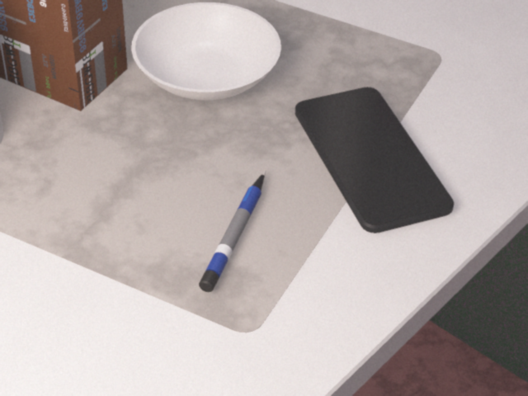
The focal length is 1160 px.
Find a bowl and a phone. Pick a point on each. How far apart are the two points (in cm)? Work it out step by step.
Bowl: pixel (206, 49), depth: about 98.7 cm
Phone: pixel (373, 160), depth: about 88.5 cm
Difference across the image: about 16.4 cm
Depth difference = 98.7 - 88.5 = 10.2 cm
Straight-line distance = sqrt(difference across the image^2 + depth difference^2) = sqrt(16.4^2 + 10.2^2) = 19.3 cm
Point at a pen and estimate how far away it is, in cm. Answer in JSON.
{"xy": [232, 236], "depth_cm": 82.1}
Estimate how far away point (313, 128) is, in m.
0.91
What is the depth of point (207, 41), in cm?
99.1
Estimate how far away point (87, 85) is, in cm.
92.4
